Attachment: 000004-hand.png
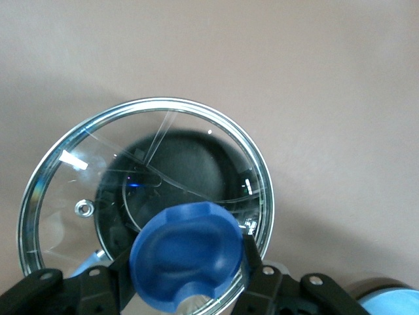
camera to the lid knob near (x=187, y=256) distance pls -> 13.5 centimetres or so.
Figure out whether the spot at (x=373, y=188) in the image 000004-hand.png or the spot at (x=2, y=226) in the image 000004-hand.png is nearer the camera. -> Closer: the spot at (x=2, y=226) in the image 000004-hand.png
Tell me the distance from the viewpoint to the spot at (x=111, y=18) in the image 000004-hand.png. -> It's 30.0 centimetres away.
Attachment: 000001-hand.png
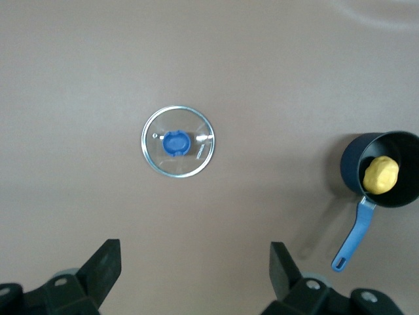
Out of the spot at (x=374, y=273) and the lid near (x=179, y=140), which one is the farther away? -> The spot at (x=374, y=273) is the farther one.
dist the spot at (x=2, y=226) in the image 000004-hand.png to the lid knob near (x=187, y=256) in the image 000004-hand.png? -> approx 30.7 centimetres
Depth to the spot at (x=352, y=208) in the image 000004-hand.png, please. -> 36.3 centimetres or so.
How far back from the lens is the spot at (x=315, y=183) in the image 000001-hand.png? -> Close to 63.4 centimetres.
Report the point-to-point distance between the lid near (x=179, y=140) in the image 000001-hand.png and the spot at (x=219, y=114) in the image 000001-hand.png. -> They're about 12.3 centimetres apart.
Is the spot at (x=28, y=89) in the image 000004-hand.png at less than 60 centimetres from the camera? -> Yep
